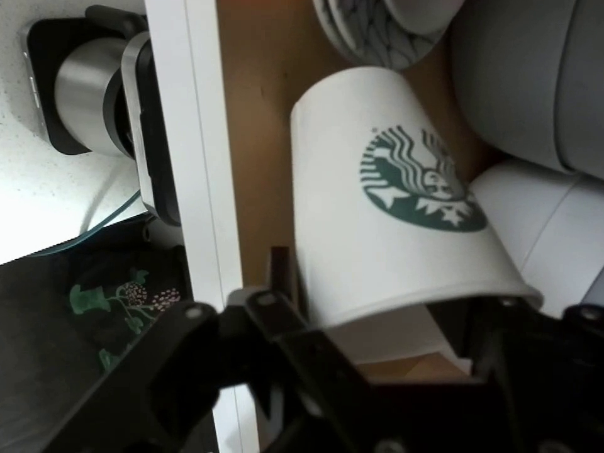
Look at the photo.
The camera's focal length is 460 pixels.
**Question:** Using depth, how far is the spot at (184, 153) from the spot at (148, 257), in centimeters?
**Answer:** ~93.7 centimeters

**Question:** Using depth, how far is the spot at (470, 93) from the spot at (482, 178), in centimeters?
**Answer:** ~7.7 centimeters

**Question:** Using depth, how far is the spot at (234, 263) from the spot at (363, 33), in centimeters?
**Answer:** ~11.1 centimeters

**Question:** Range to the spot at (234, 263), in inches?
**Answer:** Close to 8.4 inches.

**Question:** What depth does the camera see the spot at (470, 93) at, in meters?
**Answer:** It's 0.258 meters away.

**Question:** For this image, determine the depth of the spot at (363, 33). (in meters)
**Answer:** It's roughly 0.175 meters from the lens.

